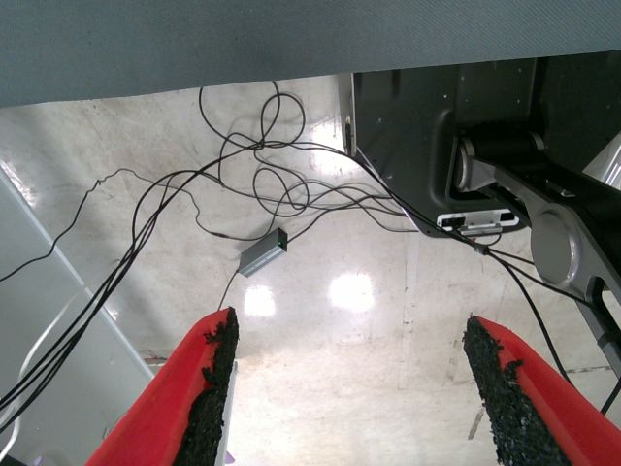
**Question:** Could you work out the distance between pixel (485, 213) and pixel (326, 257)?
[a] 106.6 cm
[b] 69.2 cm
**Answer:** b

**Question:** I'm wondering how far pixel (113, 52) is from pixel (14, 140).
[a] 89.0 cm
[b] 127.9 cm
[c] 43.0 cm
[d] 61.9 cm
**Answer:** b

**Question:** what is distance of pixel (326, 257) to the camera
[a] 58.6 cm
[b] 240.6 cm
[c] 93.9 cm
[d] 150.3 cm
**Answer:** d

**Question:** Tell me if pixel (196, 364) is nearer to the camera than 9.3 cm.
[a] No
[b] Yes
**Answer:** b

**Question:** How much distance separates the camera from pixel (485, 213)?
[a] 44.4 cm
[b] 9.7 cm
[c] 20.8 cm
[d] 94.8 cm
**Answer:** d

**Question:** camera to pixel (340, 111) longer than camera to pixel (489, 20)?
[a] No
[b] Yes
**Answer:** b

